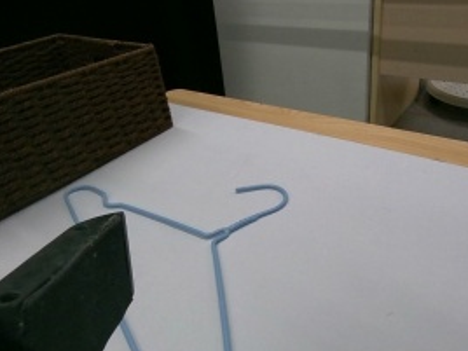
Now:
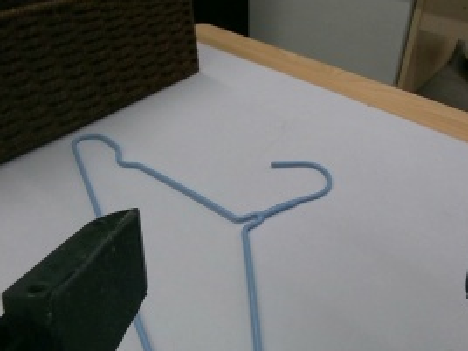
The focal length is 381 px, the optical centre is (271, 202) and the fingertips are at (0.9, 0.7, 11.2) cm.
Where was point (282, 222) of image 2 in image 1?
[245, 234]
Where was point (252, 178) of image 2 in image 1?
[219, 203]
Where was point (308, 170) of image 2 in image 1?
[267, 190]
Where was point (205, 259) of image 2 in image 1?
[179, 271]
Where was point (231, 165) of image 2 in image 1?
[201, 195]
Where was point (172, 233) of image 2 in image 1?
[151, 254]
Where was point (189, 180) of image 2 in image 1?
[165, 211]
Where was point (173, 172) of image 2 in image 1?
[152, 206]
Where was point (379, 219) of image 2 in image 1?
[330, 221]
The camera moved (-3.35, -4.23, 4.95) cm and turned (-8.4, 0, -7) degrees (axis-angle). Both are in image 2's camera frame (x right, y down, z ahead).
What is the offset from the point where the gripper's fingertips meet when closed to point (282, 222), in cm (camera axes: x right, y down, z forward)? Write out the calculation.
Same point in image 1: (245, 234)
Lens distortion: small
Corrected for the turn = (245, 234) rotated by (8.4, 0, 7) degrees = (245, 175)
Shift in y = 175 − 222 = -47 px
Pixels from centre = 175 − 202 = -27 px
Depth = (focal length × move down − pixels from centre × move ahead) / shift = (381 × (-4.23) − (-27) × 4.95) / (-47) = (-1611.63 − (-133.65)) / (-47) = -1477.98 / (-47) = 31.4 cm
Right of the camera = (x − centre x) × depth / focal length = (282 − 271) × 31.4 / 381 = 0.9 cm
Down from the camera = (y − centre y) × depth / focal length = (222 − 202) × 31.4 / 381 = 1.6 cm
Offset = (right, down, depth) − fingertips = (0.9, 1.6, 31.4) − (0.9, 0.7, 11.2) = (0.0, 0.9, 20.2) cm
Would the fingertips close on that exact spot? no
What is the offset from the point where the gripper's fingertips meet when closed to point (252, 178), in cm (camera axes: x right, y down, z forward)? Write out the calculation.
Same point in image 1: (219, 203)
Lens distortion: small
Corrected for the turn = (219, 203) rotated by (8.4, 0, 7) degrees = (222, 140)
Shift in y = 140 − 178 = -38 px
Pixels from centre = 140 − 202 = -62 px
Depth = (focal length × move down − pixels from centre × move ahead) / shift = (381 × (-4.23) − (-62) × 4.95) / (-38) = (-1611.63 − (-306.9)) / (-38) = -1304.73 / (-38) = 34.3 cm
Right of the camera = (x − centre x) × depth / focal length = (252 − 271) × 34.3 / 381 = -1.7 cm
Down from the camera = (y − centre y) × depth / focal length = (178 − 202) × 34.3 / 381 = -2.2 cm
Offset = (right, down, depth) − fingertips = (-1.7, -2.2, 34.3) − (0.9, 0.7, 11.2) = (-2.6, -2.9, 23.1) cm
Would the fingertips close on that exact spot? no
